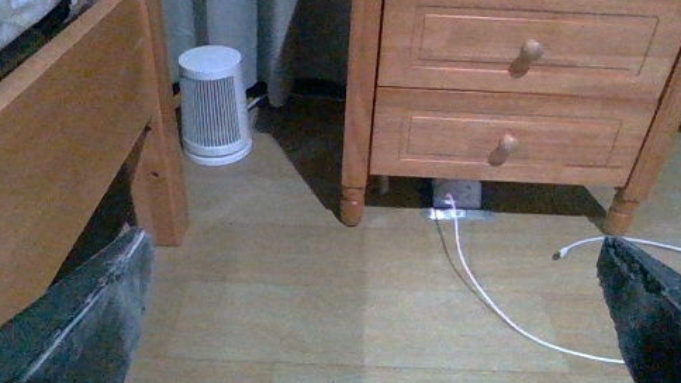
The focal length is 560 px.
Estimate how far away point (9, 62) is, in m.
0.447
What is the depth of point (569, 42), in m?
0.713
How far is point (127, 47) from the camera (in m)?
0.601
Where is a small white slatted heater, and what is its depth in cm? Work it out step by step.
Location: (217, 140)
Endpoints: (204, 47), (220, 164)
Size in the image = sqrt((220 - 204)**2 + (164 - 47)**2) = 118 px
Physical size ~ 21.1 cm
Depth = focal length * physical size / size in the image = 560 * 21.1 / 118 = 100.1 cm
